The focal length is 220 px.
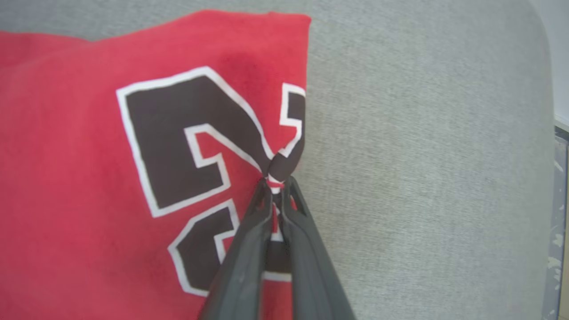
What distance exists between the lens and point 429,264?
15.7 centimetres

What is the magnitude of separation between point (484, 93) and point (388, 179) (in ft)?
0.429

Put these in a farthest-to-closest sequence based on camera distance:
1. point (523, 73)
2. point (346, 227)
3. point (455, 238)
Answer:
1. point (523, 73)
2. point (455, 238)
3. point (346, 227)

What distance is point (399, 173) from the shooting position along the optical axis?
0.501 ft

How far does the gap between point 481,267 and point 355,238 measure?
0.401ft

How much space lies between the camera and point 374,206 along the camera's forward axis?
14.7 cm

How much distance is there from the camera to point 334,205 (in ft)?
0.457

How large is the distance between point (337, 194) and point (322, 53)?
0.093 meters

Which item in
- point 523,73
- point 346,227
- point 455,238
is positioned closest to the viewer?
point 346,227

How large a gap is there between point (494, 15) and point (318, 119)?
0.764ft

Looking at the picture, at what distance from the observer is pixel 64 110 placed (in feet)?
0.318

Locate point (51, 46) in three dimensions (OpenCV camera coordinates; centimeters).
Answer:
(-12.3, -6.8, 10.7)

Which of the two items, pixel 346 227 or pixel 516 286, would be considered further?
pixel 516 286

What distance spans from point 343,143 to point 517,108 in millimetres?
195

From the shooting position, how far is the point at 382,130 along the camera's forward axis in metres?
0.151

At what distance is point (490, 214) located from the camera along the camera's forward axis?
17.6cm

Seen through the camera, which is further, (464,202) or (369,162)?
(464,202)

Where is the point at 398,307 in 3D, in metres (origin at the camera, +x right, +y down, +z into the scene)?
(0.080, 0.093, 0.151)

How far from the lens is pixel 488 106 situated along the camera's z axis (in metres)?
0.183

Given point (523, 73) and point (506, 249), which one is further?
point (523, 73)

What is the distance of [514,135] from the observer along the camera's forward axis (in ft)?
0.631

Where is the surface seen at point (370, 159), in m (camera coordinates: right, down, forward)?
(0.057, -0.011, 0.147)

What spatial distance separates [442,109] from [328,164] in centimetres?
10.9
